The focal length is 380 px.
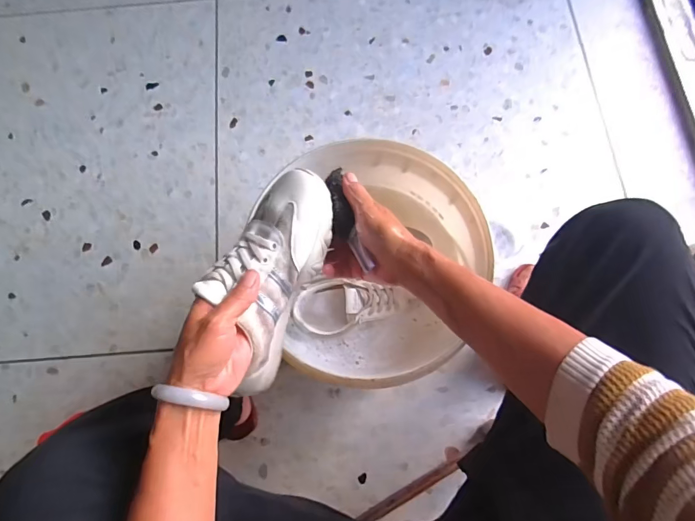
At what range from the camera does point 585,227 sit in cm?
38.0

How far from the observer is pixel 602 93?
0.963 metres

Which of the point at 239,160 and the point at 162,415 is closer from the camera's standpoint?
the point at 162,415

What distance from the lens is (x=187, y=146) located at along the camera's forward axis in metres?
0.906

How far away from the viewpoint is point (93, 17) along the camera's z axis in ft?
3.256

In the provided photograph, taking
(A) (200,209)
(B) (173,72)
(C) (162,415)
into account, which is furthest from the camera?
(B) (173,72)

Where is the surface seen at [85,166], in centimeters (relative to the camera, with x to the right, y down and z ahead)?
(-61.0, -21.9, 89.3)

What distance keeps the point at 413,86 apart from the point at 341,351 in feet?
2.282

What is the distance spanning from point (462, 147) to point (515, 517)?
0.755m

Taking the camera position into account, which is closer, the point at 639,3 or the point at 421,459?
the point at 421,459

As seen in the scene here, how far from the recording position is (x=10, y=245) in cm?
83.9

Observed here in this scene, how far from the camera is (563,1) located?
3.306 ft

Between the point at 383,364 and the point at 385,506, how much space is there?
0.937 feet

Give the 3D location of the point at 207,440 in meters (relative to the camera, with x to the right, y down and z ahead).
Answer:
(-0.116, 0.149, 0.318)

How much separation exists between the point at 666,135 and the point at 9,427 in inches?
61.67

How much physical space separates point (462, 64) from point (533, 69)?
17.8 centimetres

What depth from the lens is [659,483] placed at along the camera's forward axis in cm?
22.1

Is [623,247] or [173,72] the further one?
[173,72]

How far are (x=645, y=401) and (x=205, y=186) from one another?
0.858 meters

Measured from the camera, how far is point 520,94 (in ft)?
3.058

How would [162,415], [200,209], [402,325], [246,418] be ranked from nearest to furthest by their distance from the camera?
[162,415] → [402,325] → [246,418] → [200,209]

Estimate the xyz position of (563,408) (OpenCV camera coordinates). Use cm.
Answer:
(15.5, 10.6, 27.5)

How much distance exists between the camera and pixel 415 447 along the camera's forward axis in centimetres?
73.6
